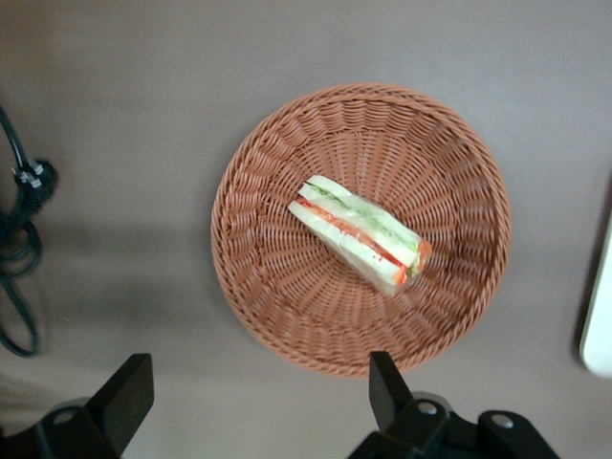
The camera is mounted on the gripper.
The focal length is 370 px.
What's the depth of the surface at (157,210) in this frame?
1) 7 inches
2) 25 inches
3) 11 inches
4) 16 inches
4
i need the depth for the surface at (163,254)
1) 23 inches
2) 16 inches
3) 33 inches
2
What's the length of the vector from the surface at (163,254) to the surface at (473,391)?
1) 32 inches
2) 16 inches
2
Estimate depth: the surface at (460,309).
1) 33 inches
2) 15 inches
2
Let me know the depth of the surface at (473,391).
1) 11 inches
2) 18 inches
2
